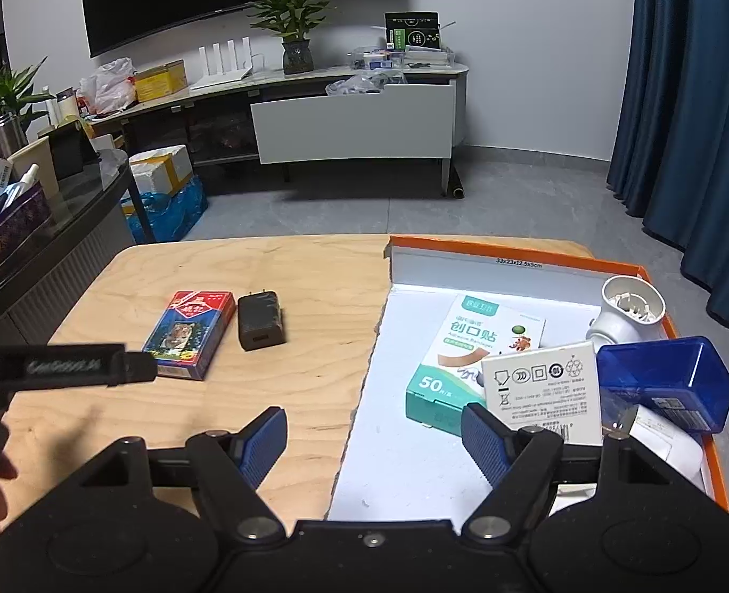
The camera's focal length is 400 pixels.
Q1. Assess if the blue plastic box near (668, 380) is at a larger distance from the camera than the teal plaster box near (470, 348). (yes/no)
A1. No

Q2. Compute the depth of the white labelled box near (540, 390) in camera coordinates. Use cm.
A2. Roughly 17.4 centimeters

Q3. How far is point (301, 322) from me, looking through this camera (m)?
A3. Roughly 0.328 meters

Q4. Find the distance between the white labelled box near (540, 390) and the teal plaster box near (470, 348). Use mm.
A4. Roughly 76 millimeters

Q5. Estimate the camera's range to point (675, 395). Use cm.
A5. Roughly 15.4 centimeters

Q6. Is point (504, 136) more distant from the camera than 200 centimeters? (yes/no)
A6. No

